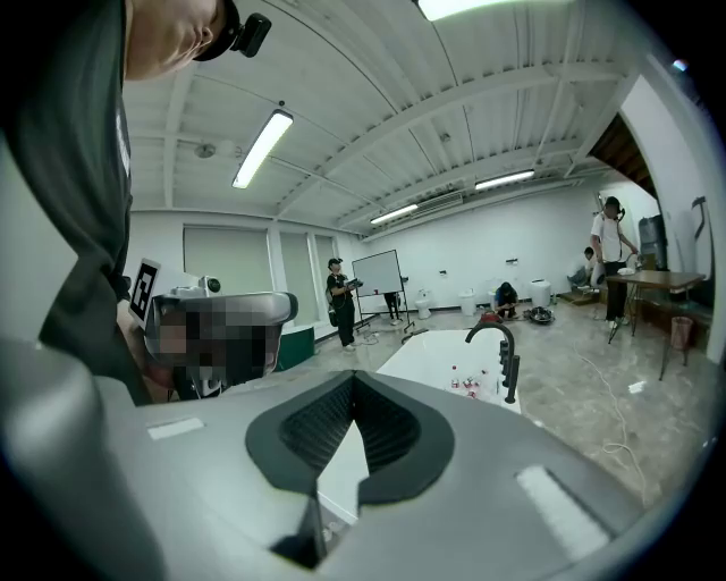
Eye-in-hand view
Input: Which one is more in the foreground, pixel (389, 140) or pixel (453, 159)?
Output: Pixel (389, 140)
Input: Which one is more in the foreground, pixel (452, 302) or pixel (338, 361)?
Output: Pixel (338, 361)
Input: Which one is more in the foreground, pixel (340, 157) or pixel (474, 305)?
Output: Pixel (340, 157)
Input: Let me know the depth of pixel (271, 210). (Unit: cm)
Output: Approx. 304 cm
